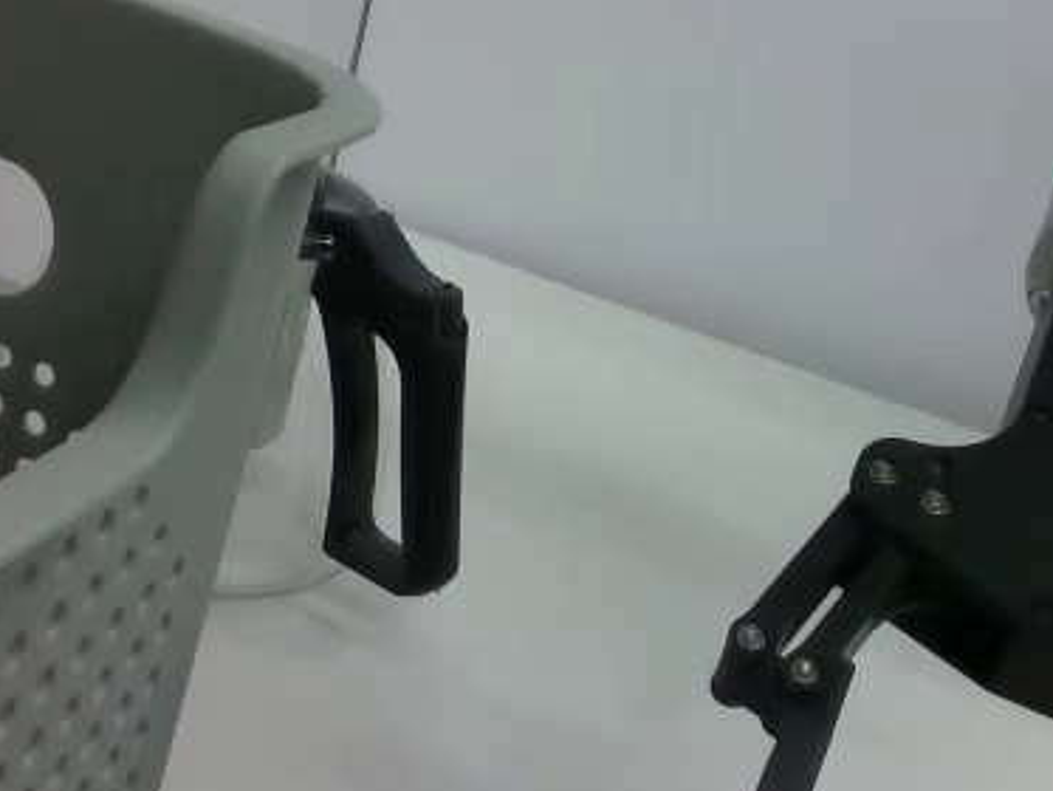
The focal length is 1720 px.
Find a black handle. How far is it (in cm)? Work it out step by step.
Pixel: (371, 289)
Edges: (383, 213), (405, 594)
Span in the image = √((405 − 383)² + (594 − 213)²) = 382 px
Physical span ≈ 10.9 cm
Depth = focal length × physical span / span in the image = 1720 × 10.9 / 382 = 49.1 cm
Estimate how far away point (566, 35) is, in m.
0.855
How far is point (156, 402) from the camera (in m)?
0.229
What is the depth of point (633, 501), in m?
0.657
